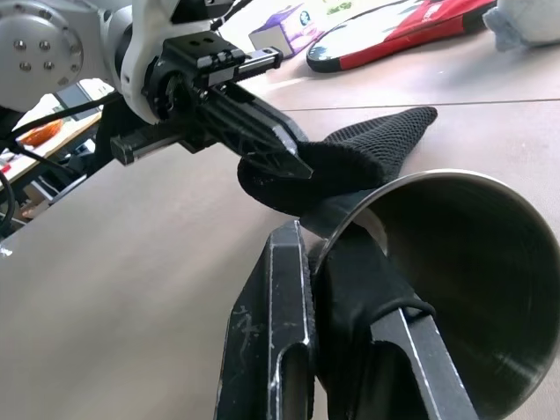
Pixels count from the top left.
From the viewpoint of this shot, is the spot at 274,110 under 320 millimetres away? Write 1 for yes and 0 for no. 1
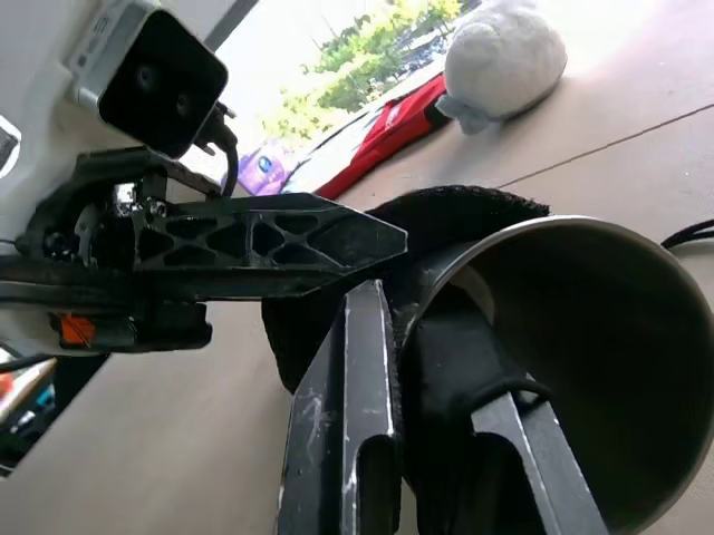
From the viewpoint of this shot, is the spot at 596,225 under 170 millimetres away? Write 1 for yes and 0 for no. 1
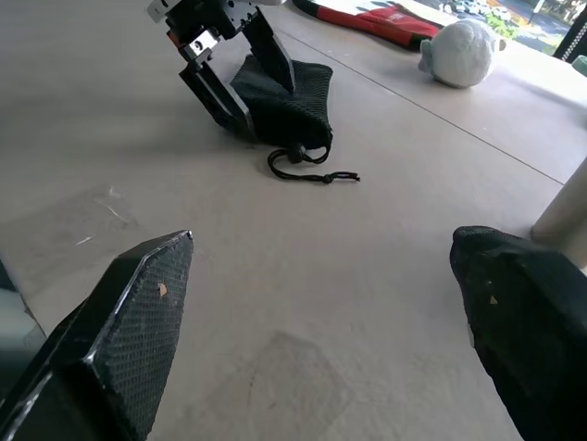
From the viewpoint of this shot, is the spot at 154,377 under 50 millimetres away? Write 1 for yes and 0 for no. 0
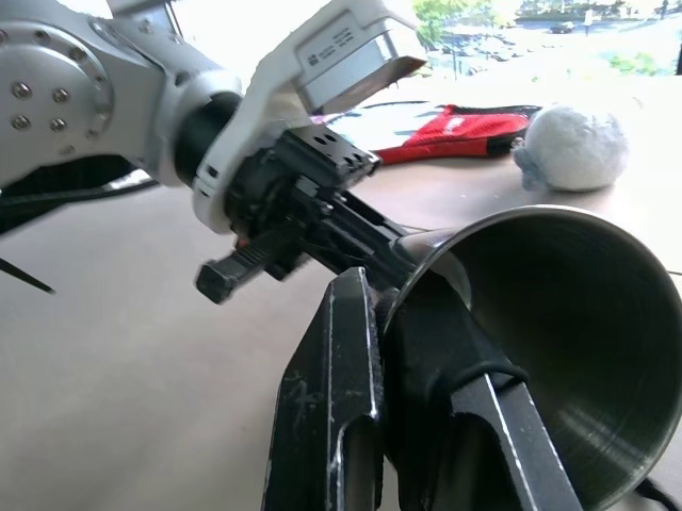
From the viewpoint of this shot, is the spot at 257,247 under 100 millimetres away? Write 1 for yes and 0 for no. 0
